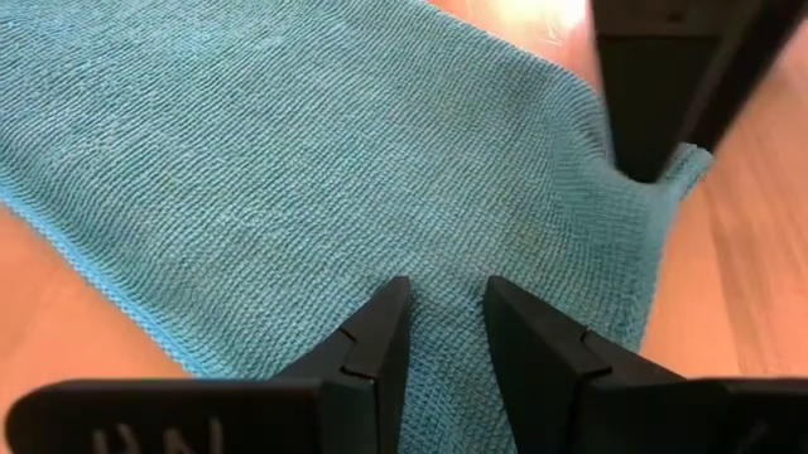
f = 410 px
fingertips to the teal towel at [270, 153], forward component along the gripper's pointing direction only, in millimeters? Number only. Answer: 29
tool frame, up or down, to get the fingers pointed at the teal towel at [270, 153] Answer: up
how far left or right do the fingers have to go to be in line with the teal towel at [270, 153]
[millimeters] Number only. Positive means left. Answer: +52
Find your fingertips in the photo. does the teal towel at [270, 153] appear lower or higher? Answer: higher
